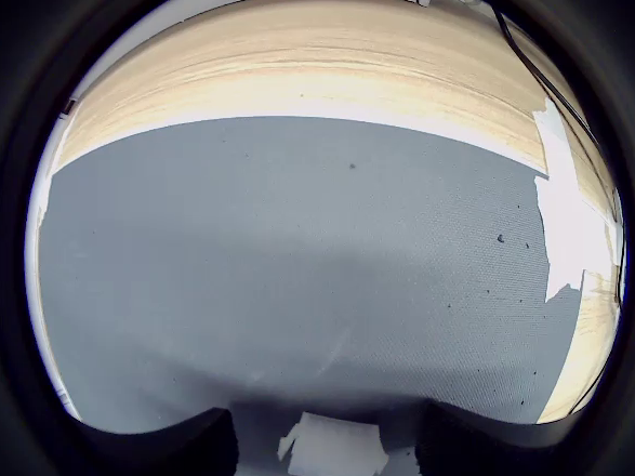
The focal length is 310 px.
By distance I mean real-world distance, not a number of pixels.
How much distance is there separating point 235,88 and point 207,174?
0.110ft

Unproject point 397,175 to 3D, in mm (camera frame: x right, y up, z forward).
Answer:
(22, 17, 80)

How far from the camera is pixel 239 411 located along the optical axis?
8.1cm

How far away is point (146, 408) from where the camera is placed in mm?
86

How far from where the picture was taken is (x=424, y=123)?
0.080 metres

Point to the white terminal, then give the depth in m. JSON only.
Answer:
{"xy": [331, 447], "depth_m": 0.058}

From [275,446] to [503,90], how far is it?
15.8 cm

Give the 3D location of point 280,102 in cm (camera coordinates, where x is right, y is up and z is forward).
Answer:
(-1.2, 4.3, 8.6)

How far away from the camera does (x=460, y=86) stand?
0.259ft

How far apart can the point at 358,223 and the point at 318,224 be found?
0.034 ft

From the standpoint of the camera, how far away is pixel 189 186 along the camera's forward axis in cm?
8.7

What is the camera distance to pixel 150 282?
0.285 ft

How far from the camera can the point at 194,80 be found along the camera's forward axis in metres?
0.091

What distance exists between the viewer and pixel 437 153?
79 millimetres
